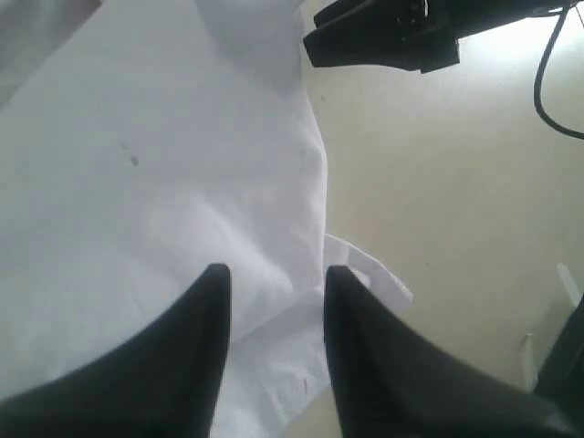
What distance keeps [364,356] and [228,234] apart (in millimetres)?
201

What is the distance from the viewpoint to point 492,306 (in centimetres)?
41.0

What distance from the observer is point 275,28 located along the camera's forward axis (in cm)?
32.1

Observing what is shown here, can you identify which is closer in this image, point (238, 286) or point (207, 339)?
point (207, 339)

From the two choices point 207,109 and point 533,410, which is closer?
point 533,410

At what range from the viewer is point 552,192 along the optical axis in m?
0.489

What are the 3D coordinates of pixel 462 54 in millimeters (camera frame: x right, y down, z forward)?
(167, -140, 441)

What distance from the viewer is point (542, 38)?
1.722 feet

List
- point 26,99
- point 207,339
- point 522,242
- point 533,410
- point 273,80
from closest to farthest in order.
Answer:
1. point 533,410
2. point 207,339
3. point 26,99
4. point 273,80
5. point 522,242

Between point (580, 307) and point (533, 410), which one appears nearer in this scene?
point (533, 410)

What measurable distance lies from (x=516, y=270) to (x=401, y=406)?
42.4 centimetres

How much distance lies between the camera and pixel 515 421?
5.0 cm

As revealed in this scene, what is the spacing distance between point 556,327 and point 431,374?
0.478m

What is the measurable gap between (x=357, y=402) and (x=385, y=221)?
0.268 metres

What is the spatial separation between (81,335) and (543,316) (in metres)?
0.419

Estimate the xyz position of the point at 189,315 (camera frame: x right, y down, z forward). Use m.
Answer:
(-0.019, 0.022, 0.086)

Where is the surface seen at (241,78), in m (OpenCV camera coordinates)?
(-0.033, -0.081, 0.304)

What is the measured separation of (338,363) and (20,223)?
7.31 inches

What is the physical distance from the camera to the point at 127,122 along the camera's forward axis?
262 millimetres

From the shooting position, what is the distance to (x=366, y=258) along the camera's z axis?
0.333 metres

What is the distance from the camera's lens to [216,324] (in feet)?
0.323

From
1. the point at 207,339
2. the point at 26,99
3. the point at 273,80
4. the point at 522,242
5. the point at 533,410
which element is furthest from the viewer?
the point at 522,242

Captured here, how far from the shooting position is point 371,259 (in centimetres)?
33.6
